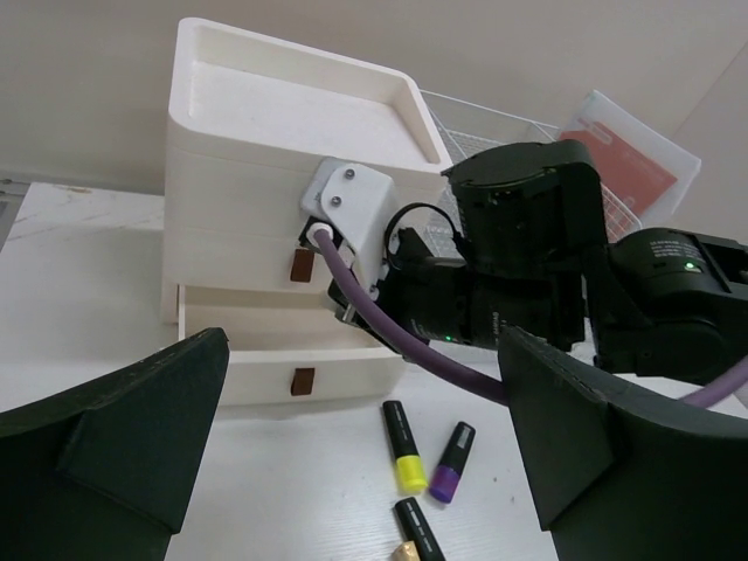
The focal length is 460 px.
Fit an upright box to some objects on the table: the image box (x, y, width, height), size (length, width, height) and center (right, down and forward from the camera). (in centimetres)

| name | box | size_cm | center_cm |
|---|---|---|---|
| small wooden block | [291, 368, 25, 28] | [2.0, 1.1, 6.4] | [-7.8, 11.7, 47.6] |
| black and yellow highlighter | [382, 401, 46, 93] | [10.3, 2.5, 1.6] | [3.1, 18.0, 49.7] |
| black and purple highlighter | [429, 422, 47, 82] | [9.9, 2.7, 1.7] | [8.7, 20.0, 50.2] |

